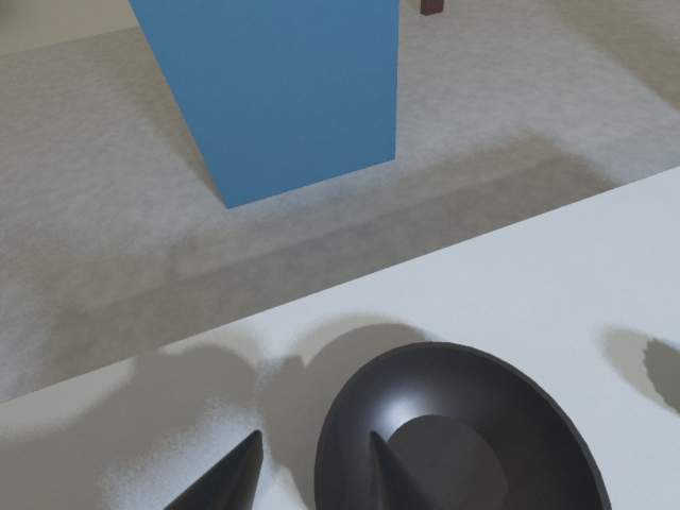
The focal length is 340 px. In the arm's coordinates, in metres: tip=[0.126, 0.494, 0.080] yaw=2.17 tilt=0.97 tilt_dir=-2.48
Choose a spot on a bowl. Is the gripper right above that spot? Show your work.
Bowl: pixel (456, 435)
Where the gripper would land, going straight down: (330, 464)
Error right in the picture: about 0.060 m
Error up in the picture: about 0.016 m
Picture right, in the arm's axes = (cos(yaw), sin(yaw)) = (cos(2.17), sin(2.17)) = (-0.564, 0.826)
Picture up, in the arm's axes = (-sin(yaw), cos(yaw)) = (-0.826, -0.564)
Move = error right * picture right + error up * picture up = 0.060 * (-0.564, 0.826) + 0.016 * (-0.826, -0.564) = (-0.047, 0.041) m
Target = tip + move = (0.126, 0.494) + (-0.047, 0.041) = (0.079, 0.535) m
Length of the move = sqrt((-0.047)^2 + 0.041^2) = 0.062 m
Lined up (within 0.02 m)? 0.062 >= 0.02, so no
